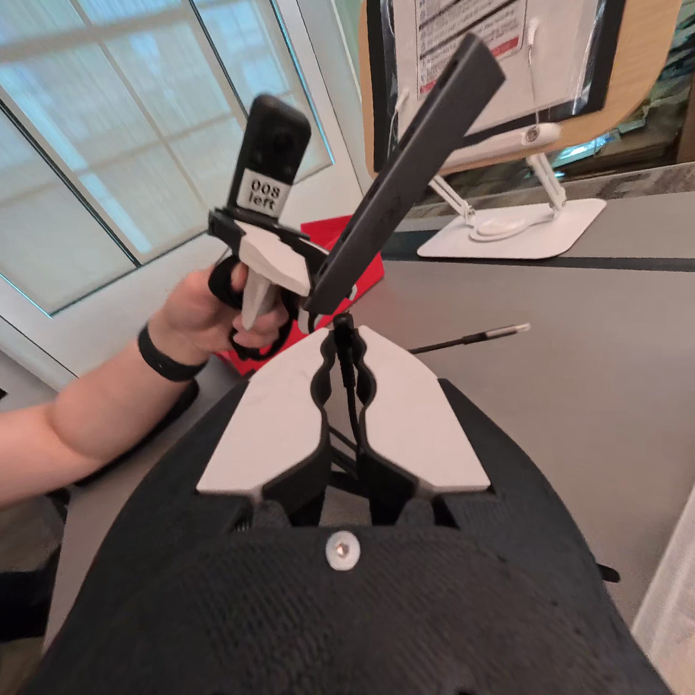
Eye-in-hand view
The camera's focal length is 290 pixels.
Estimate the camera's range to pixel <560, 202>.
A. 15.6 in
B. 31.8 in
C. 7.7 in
A. 15.6 in
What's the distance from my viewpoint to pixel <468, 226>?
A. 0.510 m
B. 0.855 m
A. 0.510 m
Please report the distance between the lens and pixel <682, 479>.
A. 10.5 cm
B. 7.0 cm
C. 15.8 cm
C. 15.8 cm
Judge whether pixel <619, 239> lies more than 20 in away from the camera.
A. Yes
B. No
B. No
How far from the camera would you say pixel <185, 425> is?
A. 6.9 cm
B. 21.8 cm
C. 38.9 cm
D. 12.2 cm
C. 38.9 cm
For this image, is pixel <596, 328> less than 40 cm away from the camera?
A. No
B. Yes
B. Yes
